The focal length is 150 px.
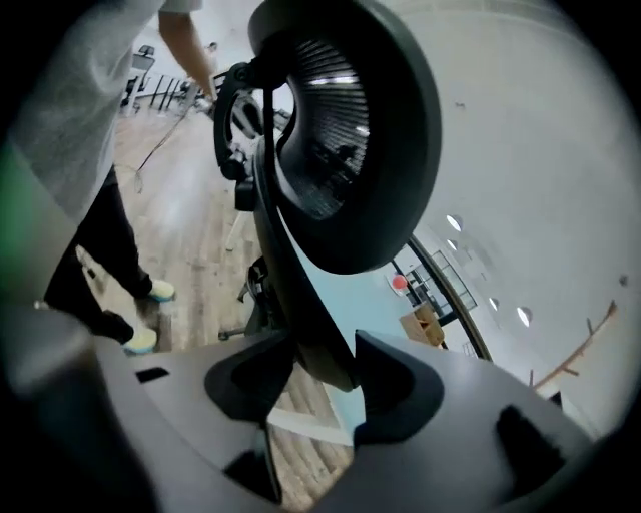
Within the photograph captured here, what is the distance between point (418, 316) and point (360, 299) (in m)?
0.33

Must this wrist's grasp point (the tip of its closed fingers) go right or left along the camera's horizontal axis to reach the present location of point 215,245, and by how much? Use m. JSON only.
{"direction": "left", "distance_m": 0.845}

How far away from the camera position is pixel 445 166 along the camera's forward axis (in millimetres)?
2956

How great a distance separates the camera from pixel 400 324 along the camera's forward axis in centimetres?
59.5

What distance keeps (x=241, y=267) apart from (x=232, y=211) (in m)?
0.68

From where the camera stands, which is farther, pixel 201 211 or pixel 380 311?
pixel 201 211

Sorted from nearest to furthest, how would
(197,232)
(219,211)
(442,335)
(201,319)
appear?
(442,335), (201,319), (197,232), (219,211)

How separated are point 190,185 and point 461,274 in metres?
7.90

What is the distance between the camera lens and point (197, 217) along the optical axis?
3.516 ft

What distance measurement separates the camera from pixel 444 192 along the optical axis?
3.74m

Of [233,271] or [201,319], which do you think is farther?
[233,271]

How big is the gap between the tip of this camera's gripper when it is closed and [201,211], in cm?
156.5

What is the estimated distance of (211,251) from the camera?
3.299 feet

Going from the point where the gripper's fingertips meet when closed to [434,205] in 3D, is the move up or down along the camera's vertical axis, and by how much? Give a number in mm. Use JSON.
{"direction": "up", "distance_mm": 1845}

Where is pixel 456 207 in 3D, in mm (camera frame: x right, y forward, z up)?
(4180, 3729, 1502)

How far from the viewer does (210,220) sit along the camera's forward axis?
1.15 meters

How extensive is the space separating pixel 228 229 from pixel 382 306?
1.35 m

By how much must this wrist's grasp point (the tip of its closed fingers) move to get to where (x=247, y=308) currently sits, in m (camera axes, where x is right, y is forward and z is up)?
(-0.508, 0.843, -0.307)

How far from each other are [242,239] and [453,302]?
1.68 meters

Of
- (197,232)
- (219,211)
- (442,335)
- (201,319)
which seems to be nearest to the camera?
(442,335)

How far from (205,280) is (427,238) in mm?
7326

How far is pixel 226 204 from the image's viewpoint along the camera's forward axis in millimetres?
1399

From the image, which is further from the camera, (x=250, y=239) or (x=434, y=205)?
(x=434, y=205)

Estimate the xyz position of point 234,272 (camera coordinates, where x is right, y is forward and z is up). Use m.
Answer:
(-0.664, 1.047, -0.123)

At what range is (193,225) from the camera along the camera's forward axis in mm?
1003

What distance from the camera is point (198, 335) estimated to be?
64.4 centimetres

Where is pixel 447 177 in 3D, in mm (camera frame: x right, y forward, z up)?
(3418, 3200, 2145)
